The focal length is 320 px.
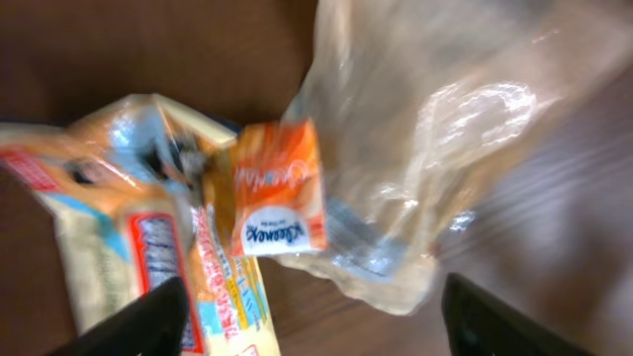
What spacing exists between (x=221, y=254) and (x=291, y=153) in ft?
0.244

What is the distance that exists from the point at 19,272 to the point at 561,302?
0.426 metres

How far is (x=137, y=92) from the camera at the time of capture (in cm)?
20.2

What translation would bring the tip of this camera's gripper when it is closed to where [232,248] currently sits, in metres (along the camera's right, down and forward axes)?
(-0.045, 0.005, 0.082)

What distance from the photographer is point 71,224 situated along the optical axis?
18.6 centimetres

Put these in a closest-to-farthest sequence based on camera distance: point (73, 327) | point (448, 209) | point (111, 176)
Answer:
1. point (111, 176)
2. point (448, 209)
3. point (73, 327)

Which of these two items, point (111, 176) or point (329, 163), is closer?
point (111, 176)

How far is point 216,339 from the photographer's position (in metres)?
0.196

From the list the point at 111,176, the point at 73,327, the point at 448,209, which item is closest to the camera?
the point at 111,176

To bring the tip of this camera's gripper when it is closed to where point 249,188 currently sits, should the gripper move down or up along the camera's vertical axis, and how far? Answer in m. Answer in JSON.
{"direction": "up", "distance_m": 0.028}

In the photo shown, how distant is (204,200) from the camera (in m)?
0.185

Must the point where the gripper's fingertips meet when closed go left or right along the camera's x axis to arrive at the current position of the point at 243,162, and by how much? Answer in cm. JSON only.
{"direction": "left", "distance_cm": 4.0}

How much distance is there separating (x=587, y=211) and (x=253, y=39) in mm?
302

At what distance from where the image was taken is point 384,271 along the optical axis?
202 millimetres

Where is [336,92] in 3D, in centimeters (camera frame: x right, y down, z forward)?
(1.3, -5.8, 21.5)

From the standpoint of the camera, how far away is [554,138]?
0.828 feet

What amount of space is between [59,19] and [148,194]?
4.69 inches

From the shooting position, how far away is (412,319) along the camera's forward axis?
0.264 metres

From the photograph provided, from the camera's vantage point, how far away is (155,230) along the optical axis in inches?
7.16

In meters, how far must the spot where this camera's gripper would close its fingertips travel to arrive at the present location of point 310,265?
0.121

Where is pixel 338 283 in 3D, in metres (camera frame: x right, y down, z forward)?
(0.015, 0.072, 0.222)

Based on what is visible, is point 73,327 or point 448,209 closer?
point 448,209

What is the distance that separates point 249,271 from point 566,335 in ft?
0.977

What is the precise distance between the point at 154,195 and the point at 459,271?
234 mm

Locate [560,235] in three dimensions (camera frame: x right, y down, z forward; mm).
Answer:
(208, 49, 271)

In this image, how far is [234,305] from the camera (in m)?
0.198
